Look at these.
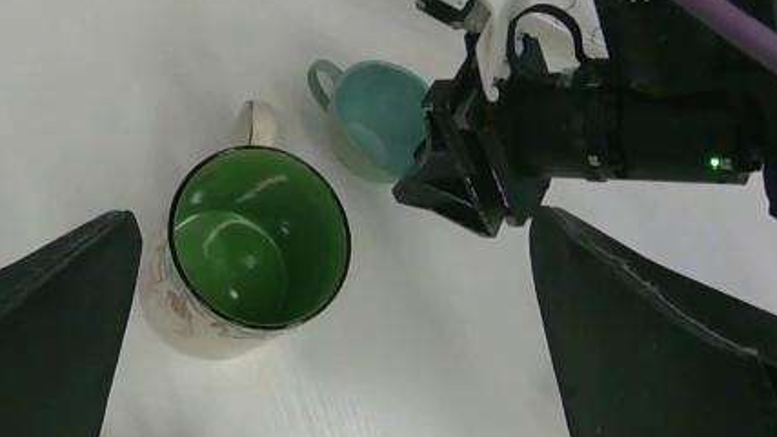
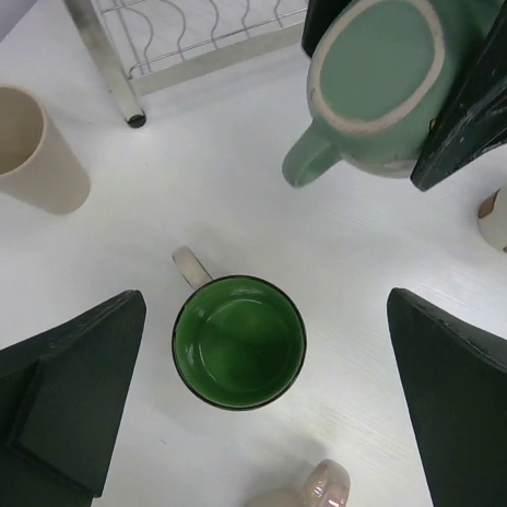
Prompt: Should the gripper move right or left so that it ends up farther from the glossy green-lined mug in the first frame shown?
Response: right

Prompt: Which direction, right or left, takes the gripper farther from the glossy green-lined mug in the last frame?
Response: left

